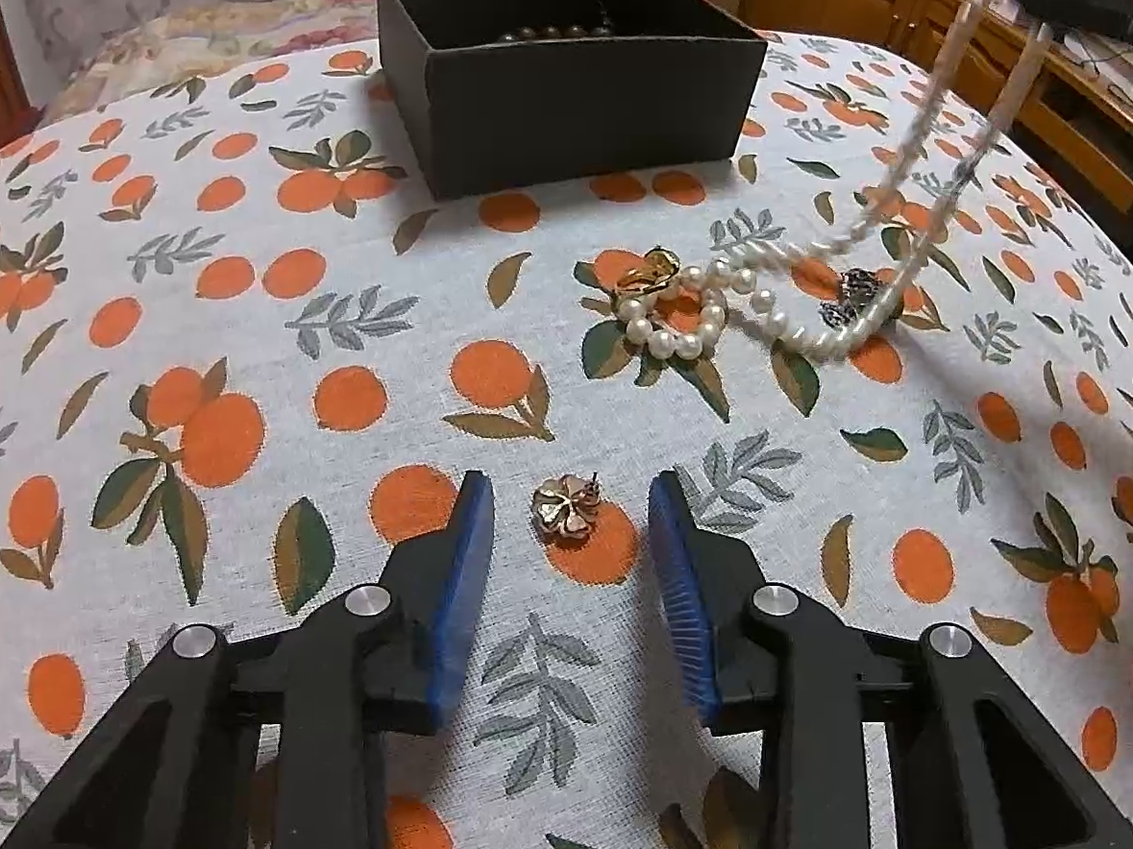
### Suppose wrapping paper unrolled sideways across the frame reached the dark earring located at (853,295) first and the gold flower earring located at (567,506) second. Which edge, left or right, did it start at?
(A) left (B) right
B

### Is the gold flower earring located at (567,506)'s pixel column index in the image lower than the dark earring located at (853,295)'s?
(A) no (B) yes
B

